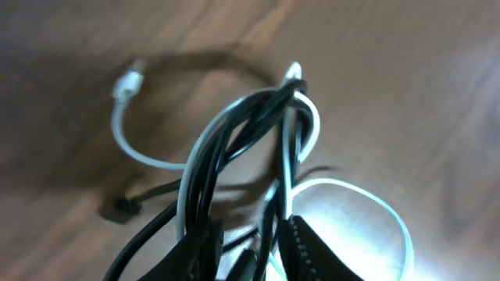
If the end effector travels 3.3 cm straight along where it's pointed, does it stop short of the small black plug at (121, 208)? yes
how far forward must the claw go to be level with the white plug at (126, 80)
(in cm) About 9.0 cm along the axis.
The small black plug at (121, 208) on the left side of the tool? yes
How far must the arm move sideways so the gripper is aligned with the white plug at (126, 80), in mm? 79 mm to the left, roughly.
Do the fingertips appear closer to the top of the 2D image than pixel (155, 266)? Yes.
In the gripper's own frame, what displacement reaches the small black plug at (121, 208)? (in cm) Move 8.1 cm to the left, 3.6 cm down and 5.3 cm forward.
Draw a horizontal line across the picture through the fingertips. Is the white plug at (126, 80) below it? No.
